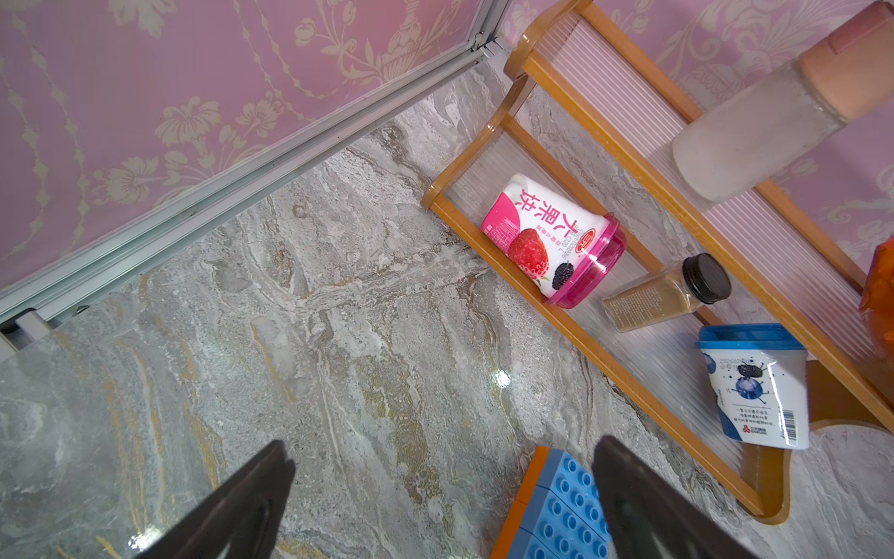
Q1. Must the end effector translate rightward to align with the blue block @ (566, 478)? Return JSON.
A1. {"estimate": true}

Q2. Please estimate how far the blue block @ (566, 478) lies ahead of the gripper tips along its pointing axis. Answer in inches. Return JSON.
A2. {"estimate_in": 3.7}

